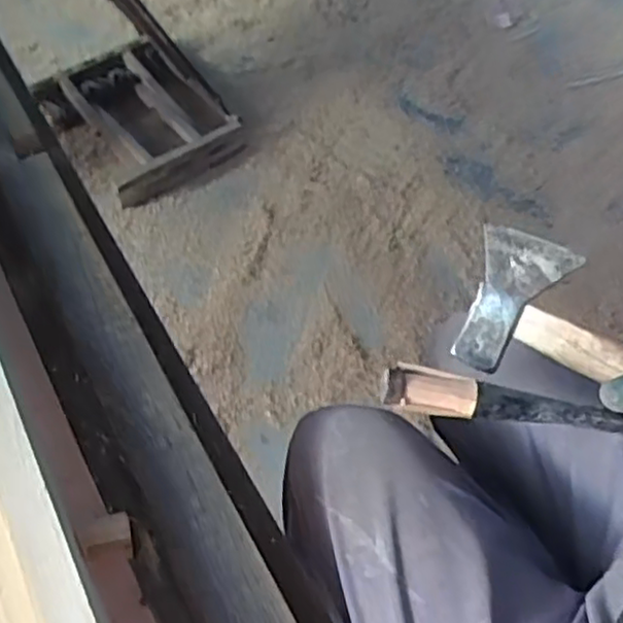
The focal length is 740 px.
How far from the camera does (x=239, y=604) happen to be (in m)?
0.473

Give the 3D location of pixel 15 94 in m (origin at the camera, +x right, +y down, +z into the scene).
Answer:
(-0.308, -0.226, 0.764)

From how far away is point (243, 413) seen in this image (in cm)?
117.9

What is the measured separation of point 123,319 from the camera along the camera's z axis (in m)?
0.594

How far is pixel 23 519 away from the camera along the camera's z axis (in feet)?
1.522

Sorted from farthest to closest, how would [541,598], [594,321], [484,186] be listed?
[484,186], [594,321], [541,598]

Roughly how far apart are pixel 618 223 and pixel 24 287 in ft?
3.844

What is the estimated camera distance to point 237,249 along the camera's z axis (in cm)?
139.9

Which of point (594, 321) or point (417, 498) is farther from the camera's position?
point (594, 321)

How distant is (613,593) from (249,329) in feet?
2.968

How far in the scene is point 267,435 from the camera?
3.802 feet

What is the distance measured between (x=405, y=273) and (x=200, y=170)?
1.556 ft

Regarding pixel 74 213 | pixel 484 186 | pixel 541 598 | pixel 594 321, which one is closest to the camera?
pixel 541 598

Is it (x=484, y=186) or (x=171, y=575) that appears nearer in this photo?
(x=171, y=575)

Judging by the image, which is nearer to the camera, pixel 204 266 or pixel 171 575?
pixel 171 575

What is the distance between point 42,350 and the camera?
0.601m

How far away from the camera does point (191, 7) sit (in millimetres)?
1917

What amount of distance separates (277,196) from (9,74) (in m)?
0.769

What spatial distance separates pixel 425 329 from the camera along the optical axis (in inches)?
51.04

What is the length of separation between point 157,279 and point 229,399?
0.959 ft

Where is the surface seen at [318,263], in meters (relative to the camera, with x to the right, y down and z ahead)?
(0.013, -0.090, 1.387)

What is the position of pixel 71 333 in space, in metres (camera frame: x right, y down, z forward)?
(-0.199, 0.018, 0.602)

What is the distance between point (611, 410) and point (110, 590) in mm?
373
